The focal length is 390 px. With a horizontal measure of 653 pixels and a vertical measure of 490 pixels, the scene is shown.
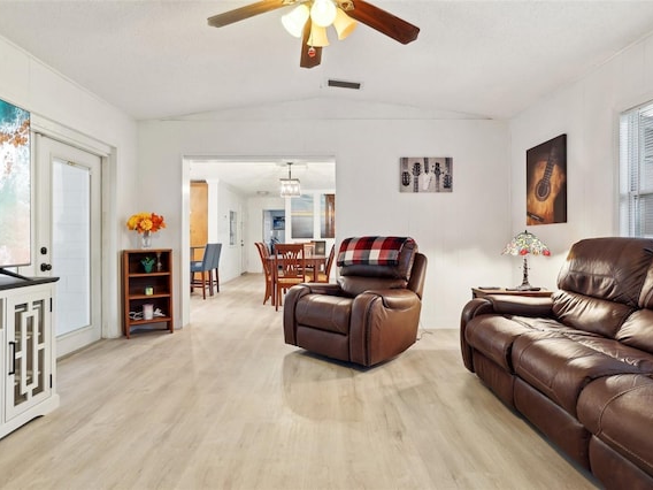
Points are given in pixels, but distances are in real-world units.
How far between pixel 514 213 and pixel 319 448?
11.7 feet

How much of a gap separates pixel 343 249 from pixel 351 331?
114cm

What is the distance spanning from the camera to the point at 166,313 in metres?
4.41

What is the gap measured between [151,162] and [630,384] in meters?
4.60

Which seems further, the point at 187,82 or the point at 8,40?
the point at 187,82

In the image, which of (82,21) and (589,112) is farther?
(589,112)

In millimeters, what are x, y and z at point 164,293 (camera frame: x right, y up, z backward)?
(-1781, -539, -4356)

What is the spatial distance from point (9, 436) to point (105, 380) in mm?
846

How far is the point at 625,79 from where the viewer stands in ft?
9.13

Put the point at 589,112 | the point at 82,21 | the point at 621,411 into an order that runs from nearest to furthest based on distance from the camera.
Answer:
1. the point at 621,411
2. the point at 82,21
3. the point at 589,112

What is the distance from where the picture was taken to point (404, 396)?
256 cm

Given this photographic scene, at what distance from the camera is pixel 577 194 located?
330cm

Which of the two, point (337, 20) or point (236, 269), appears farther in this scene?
point (236, 269)

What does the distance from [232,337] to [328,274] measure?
213cm

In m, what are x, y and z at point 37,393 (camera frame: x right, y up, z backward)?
(-1.65, -0.85, -2.26)

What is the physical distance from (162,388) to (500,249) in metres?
3.72

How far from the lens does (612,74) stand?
2.92 m

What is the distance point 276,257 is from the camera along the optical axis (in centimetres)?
569

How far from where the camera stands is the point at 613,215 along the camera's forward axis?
289 cm

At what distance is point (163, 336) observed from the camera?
4184 mm

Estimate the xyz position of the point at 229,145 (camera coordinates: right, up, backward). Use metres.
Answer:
(-1.11, 1.13, -4.51)

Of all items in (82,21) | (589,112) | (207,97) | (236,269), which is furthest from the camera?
(236,269)

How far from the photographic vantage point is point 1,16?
2404 millimetres
